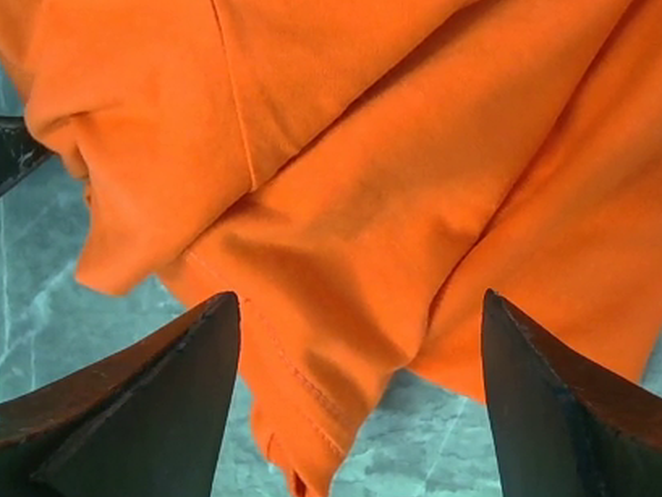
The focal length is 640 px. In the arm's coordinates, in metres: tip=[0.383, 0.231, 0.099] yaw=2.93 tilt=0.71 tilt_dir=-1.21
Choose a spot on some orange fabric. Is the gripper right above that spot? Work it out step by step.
Orange fabric: at (355, 86)
Where the gripper would land: (436, 246)
Offset right in the image: about -0.017 m
Offset up in the image: about 0.049 m
Image right, in the arm's axes = (cos(yaw), sin(yaw)) = (cos(2.93), sin(2.93)) = (-0.978, 0.210)
Image up, in the arm's axes = (-sin(yaw), cos(yaw)) = (-0.210, -0.978)
Move = offset right * image right + offset up * image up = -0.017 * (-0.978, 0.210) + 0.049 * (-0.210, -0.978) = (0.006, -0.051) m
New position = tip + move = (0.383, 0.231) + (0.006, -0.051) = (0.389, 0.180) m
Distance to move = sqrt(0.006^2 + (-0.051)^2) = 0.051 m
Lined up (within 0.02 m)? 0.051 >= 0.02, so no
